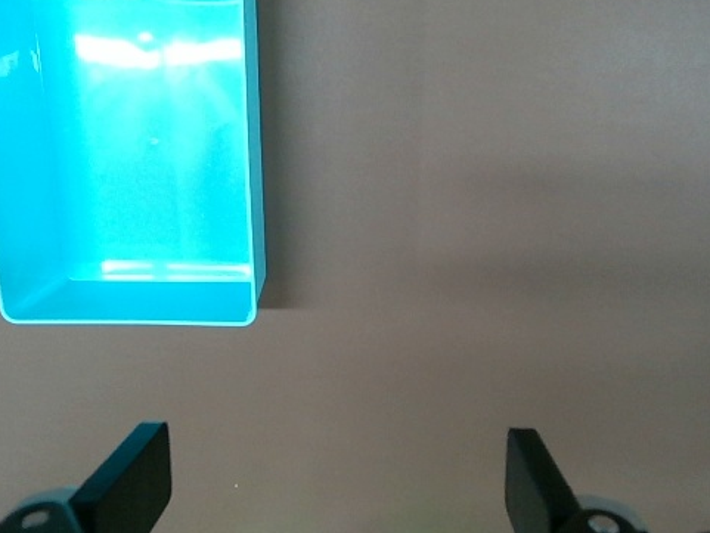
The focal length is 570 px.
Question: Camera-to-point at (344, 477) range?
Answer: About 69.5 centimetres.

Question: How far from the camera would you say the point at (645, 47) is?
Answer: About 54.8 centimetres.

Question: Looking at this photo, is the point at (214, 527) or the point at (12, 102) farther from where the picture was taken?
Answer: The point at (214, 527).

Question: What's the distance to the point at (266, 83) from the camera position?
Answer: About 57.2 centimetres.

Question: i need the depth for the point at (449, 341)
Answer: About 64.2 centimetres.

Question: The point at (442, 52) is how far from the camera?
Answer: About 55.7 centimetres.

